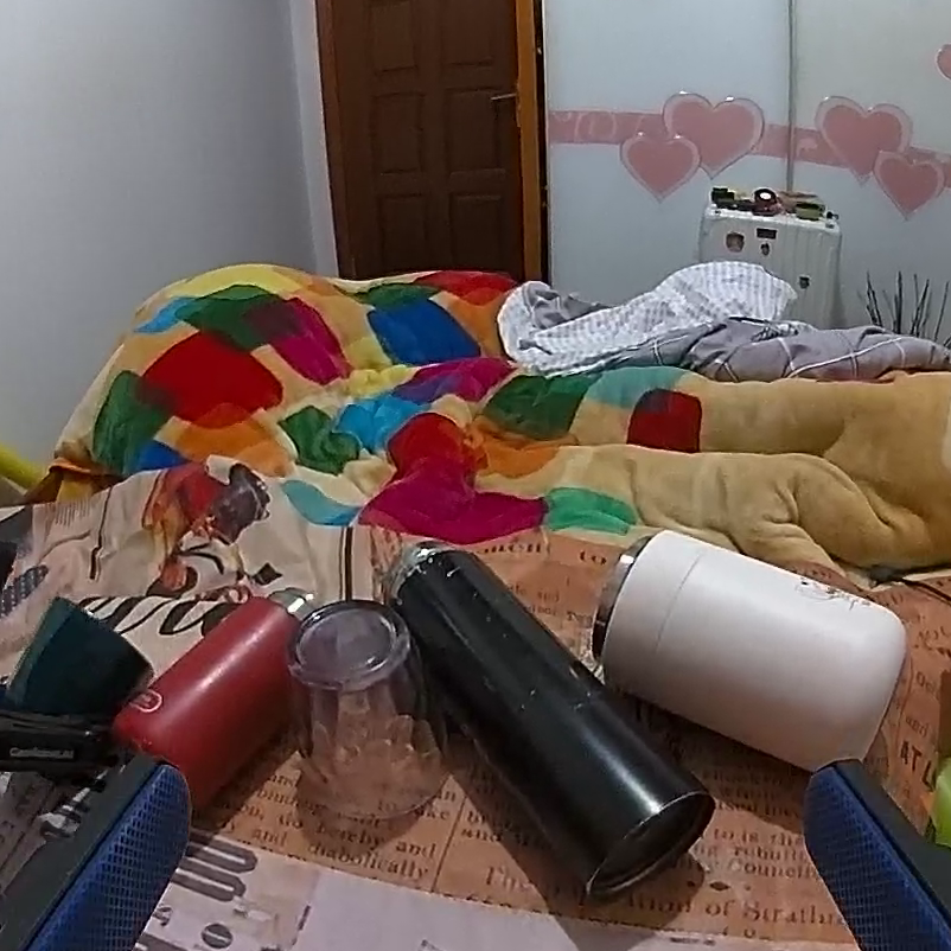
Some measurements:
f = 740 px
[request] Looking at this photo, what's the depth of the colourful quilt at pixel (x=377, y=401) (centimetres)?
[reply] 92.8 cm.
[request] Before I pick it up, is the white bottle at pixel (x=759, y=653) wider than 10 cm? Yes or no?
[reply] No.
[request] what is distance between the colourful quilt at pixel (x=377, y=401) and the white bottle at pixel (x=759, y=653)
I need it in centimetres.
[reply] 72.8 cm.
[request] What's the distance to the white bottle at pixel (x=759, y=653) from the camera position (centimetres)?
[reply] 29.4 cm.
